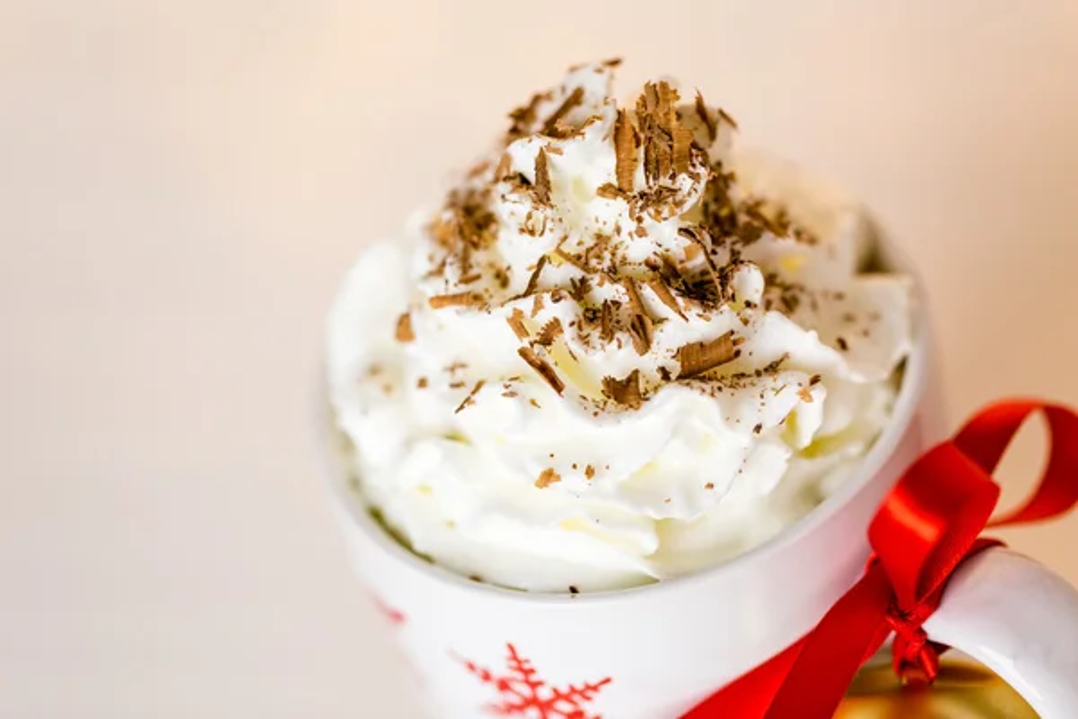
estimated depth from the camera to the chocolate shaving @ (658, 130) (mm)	274
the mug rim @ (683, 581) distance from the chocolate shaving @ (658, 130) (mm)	60
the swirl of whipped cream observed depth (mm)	270
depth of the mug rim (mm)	260
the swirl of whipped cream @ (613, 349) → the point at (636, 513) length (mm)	22
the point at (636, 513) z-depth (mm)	264
